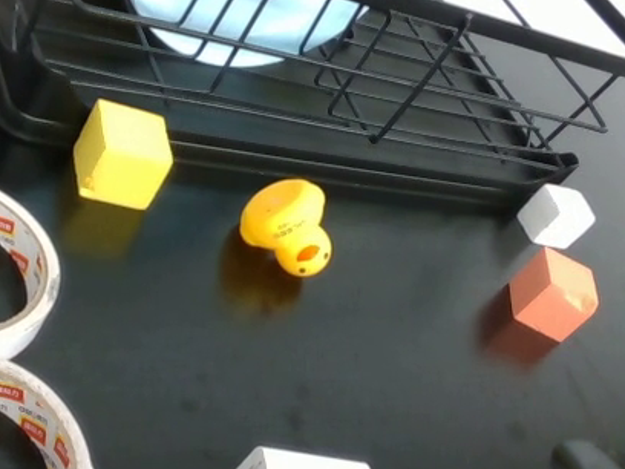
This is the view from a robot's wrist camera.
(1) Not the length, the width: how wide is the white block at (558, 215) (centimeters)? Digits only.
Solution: 5.0
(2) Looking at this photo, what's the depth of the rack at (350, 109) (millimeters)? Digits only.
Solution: 625
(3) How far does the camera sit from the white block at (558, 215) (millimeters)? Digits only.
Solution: 640
